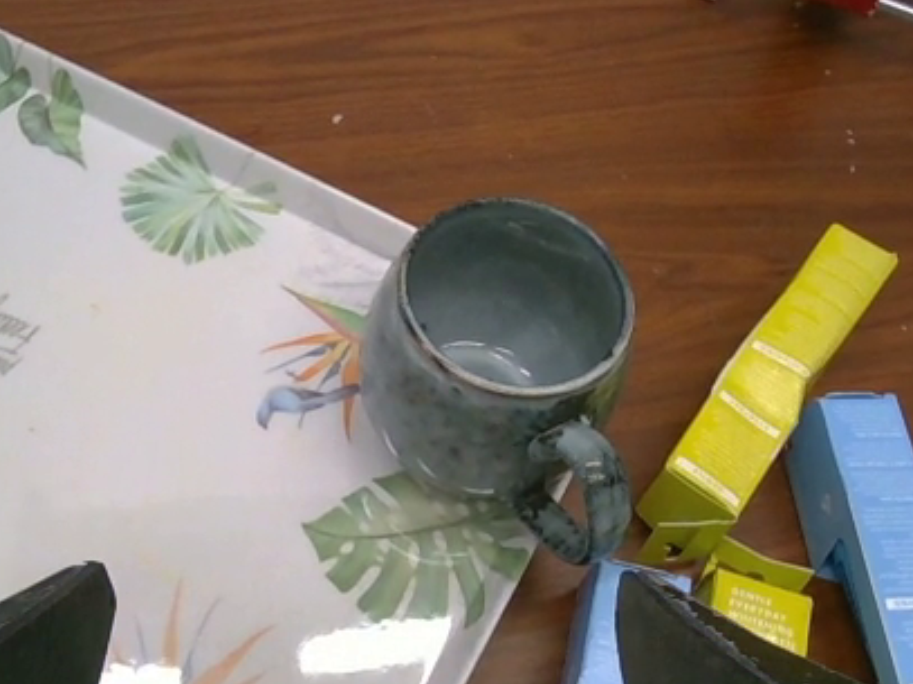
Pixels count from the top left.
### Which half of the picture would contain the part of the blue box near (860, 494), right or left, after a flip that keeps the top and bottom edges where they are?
left

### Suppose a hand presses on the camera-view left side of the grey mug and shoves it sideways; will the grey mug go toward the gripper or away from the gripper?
away from the gripper

